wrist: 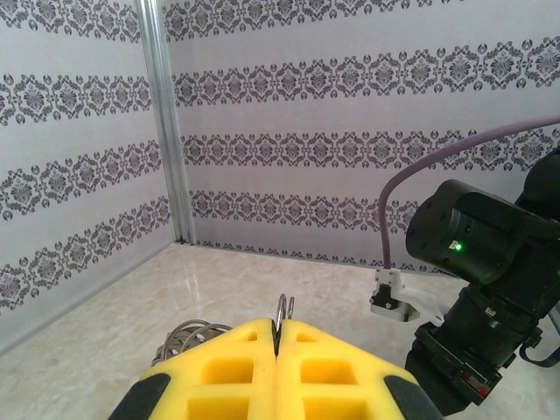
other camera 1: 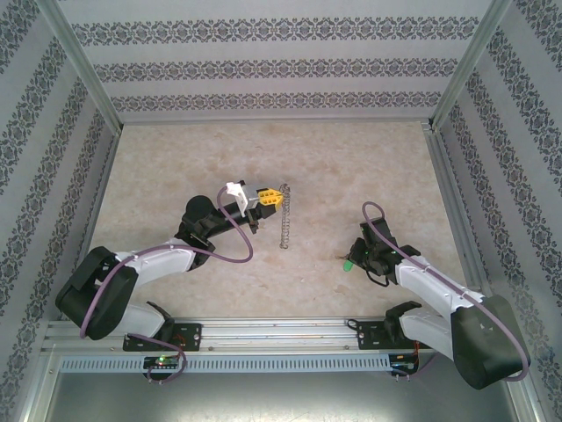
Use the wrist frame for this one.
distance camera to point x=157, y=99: 0.77 m
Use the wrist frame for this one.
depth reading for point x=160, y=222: 0.82 m
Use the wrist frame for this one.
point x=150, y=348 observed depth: 0.47 m
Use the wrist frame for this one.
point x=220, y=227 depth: 0.85 m
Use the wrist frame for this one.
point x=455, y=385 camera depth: 0.28 m
